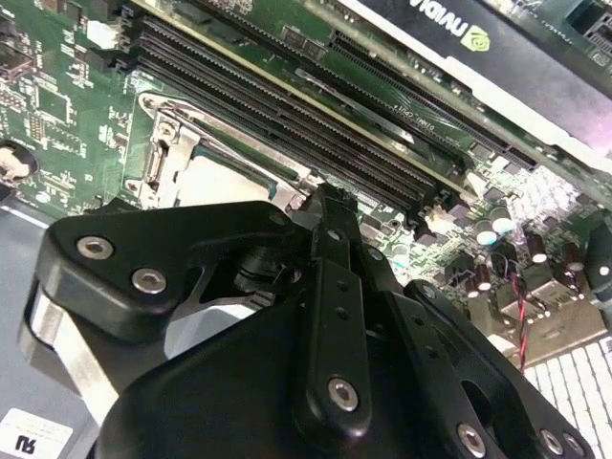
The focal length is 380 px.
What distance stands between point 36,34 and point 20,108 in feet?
0.151

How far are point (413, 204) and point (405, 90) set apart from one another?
0.054 m

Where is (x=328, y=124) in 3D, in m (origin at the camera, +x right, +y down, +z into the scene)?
(0.010, -0.042, 0.155)

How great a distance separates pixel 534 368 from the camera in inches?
6.88

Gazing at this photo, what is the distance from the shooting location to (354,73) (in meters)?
0.139

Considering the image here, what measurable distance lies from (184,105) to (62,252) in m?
0.113

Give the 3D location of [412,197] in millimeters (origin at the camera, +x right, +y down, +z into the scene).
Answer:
(48, -13, 168)

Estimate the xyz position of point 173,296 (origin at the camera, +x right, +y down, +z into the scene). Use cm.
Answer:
(-2.4, 1.3, 6.9)

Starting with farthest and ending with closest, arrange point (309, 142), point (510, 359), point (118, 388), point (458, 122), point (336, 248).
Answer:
point (510, 359), point (309, 142), point (458, 122), point (336, 248), point (118, 388)

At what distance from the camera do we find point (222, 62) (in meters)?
0.145

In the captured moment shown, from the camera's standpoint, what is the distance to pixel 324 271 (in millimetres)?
93

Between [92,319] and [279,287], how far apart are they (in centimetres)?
5.3

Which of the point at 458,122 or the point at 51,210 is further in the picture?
the point at 51,210

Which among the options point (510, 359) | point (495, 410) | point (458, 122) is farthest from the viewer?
point (510, 359)

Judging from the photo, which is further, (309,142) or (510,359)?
(510,359)

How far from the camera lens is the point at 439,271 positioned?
19.9 cm

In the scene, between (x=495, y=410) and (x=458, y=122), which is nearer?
(x=495, y=410)

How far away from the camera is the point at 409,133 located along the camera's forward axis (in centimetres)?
14.8

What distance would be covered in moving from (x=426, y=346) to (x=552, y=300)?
12.7 cm

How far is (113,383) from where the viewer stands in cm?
6.1

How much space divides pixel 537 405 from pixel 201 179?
6.06 inches

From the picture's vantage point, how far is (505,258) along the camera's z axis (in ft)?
0.555

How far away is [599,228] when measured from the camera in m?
0.162
